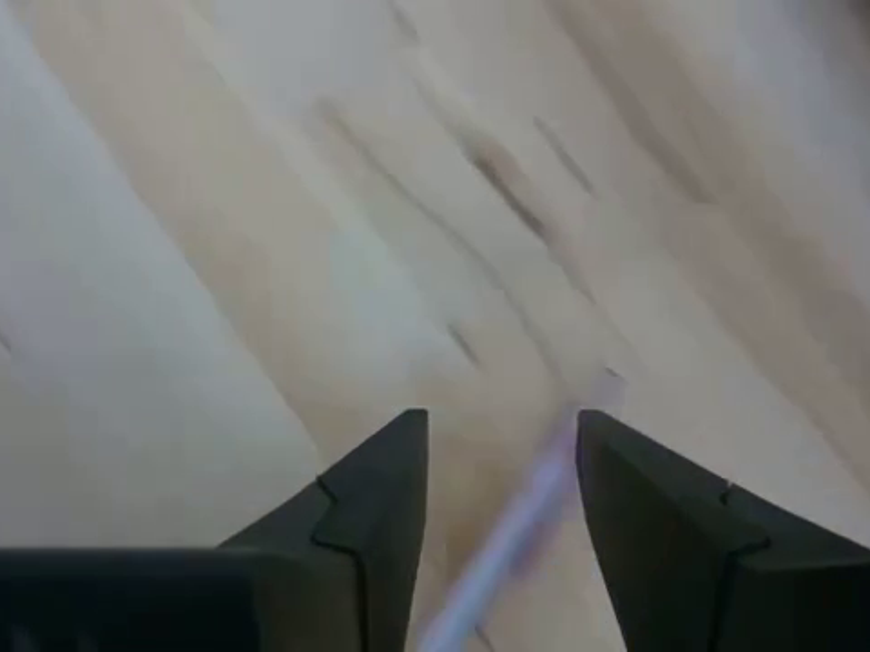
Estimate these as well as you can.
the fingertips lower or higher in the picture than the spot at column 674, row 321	Lower.
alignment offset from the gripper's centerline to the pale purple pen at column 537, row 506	12 mm right and 38 mm down.
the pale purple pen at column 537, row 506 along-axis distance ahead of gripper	28 mm.
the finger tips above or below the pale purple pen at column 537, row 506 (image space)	Above.
